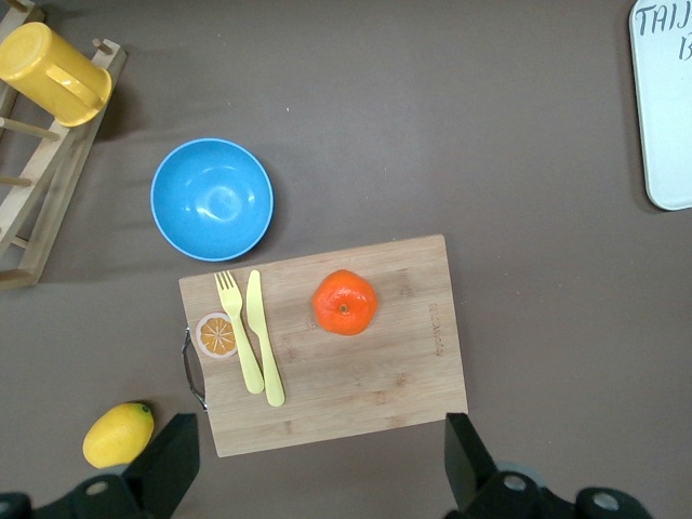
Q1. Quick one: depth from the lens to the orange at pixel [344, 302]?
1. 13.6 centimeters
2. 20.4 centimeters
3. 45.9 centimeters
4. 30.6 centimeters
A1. 3

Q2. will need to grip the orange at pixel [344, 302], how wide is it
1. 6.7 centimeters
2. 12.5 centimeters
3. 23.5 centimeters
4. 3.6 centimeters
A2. 1

